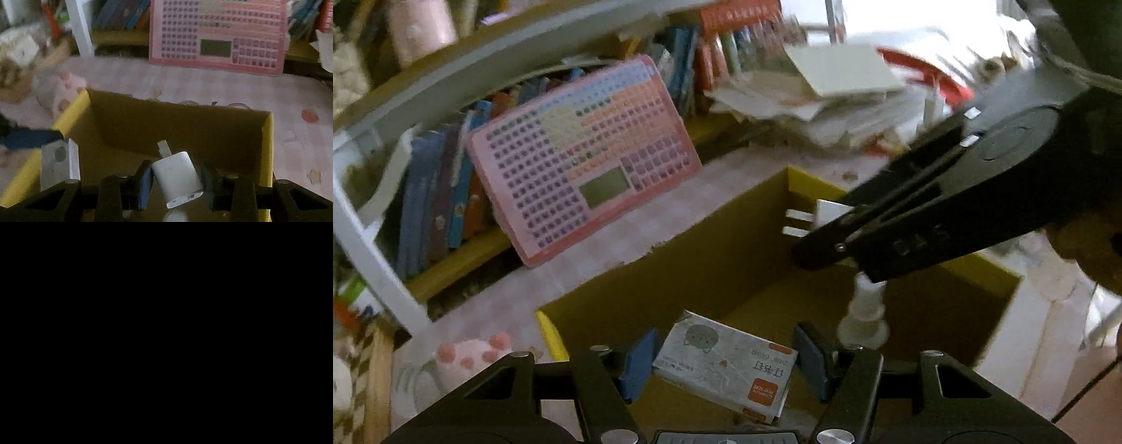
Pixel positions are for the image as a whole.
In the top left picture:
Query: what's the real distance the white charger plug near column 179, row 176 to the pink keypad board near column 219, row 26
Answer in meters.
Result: 0.435 m.
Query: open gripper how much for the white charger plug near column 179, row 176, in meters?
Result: 0.023 m.
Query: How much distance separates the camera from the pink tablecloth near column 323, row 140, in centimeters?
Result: 34.2 cm.
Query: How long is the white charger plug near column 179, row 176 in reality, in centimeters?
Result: 4.1 cm.
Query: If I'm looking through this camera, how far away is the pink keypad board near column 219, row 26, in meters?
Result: 0.489 m.
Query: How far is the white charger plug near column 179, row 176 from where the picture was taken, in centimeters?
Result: 13.1 cm.
